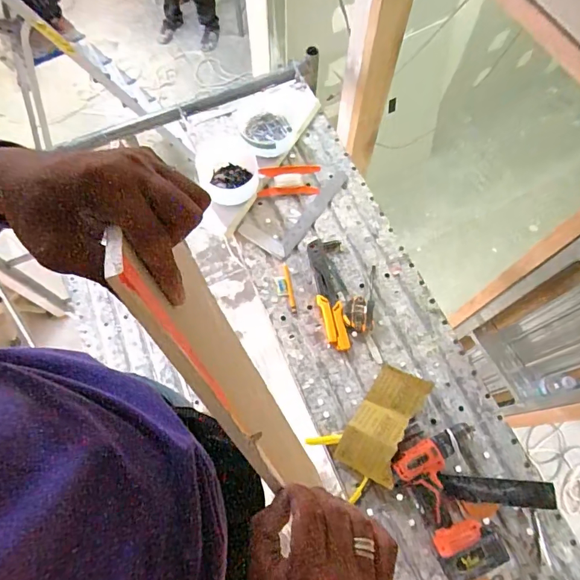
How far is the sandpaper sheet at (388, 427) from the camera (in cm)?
93.1
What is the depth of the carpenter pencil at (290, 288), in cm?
105.8
